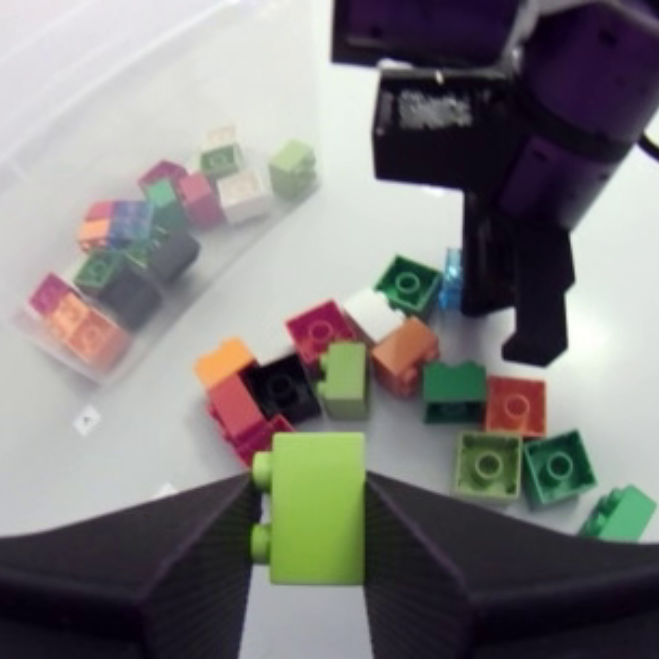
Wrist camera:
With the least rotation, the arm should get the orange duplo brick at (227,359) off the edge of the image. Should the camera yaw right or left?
right
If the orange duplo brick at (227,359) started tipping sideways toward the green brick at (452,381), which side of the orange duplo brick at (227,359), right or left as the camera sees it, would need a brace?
right
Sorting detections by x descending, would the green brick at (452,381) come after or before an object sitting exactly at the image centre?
before
